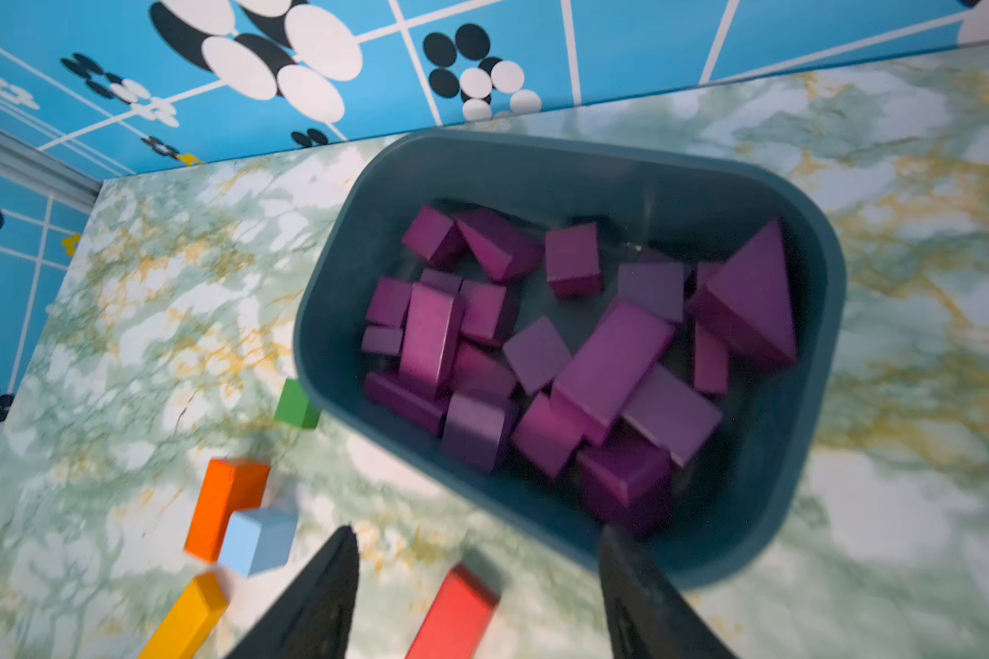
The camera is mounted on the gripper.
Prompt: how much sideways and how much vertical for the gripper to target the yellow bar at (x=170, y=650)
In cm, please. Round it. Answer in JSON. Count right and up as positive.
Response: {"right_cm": -20, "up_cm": -21}

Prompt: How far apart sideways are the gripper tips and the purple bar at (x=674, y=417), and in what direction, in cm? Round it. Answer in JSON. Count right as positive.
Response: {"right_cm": 9}

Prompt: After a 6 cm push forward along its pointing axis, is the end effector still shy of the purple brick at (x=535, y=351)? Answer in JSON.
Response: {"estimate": true}

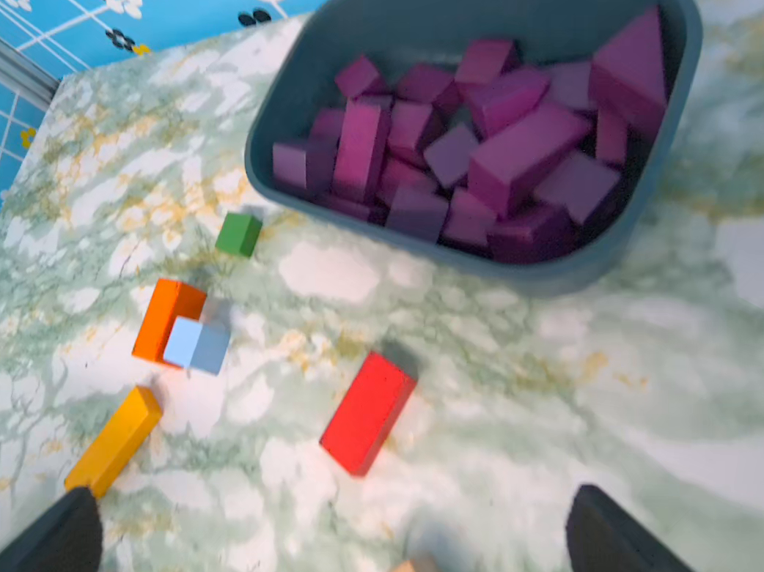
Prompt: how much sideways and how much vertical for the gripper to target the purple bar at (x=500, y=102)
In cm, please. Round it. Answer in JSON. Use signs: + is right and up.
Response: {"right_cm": 10, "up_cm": 3}

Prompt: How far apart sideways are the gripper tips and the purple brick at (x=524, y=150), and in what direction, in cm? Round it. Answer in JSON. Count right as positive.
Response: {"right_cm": 10}

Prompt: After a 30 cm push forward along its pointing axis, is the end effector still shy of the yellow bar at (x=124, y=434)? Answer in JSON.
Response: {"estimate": false}

